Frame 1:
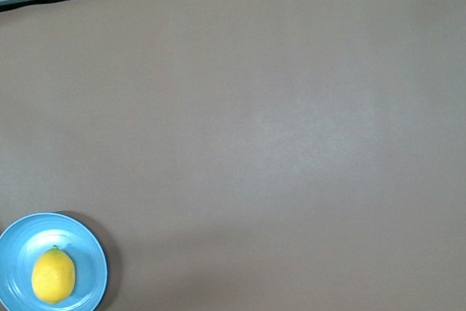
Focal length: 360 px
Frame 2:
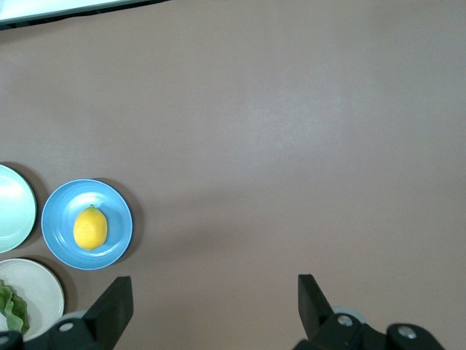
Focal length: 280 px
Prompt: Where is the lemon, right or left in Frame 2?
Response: left

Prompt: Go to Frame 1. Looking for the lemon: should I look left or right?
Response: left

